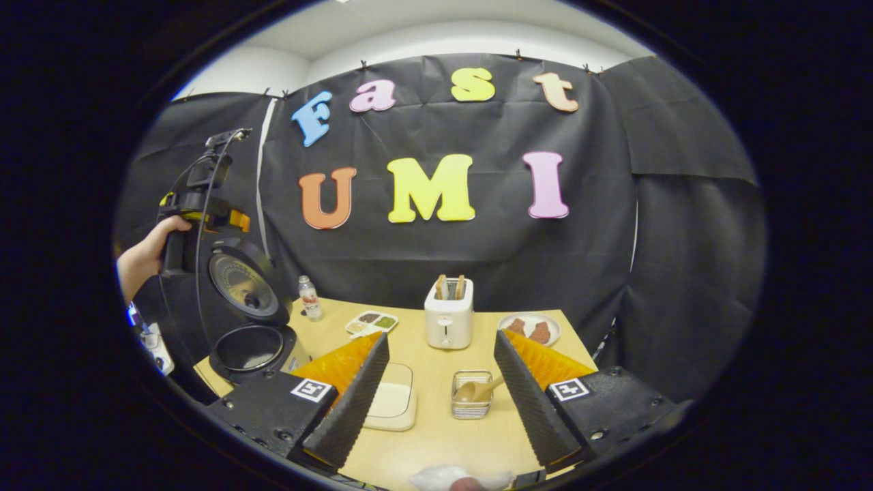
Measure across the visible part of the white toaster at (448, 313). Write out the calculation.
Actual size ≈ 12.4 cm
Edge pixels: (425, 313), (472, 313)
Size in the image = 472 − 425 = 47 px
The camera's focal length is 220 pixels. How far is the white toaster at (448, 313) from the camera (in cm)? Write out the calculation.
Depth = focal length × actual size ÷ size in the image = 220 × 12.4 ÷ 47 = 58.0 cm
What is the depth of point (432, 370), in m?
0.491
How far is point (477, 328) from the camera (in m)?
0.682
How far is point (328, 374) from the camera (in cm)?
8.2
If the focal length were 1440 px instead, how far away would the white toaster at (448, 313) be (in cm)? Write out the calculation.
Depth = focal length × actual size ÷ size in the image = 1440 × 12.4 ÷ 47 = 379.9 cm
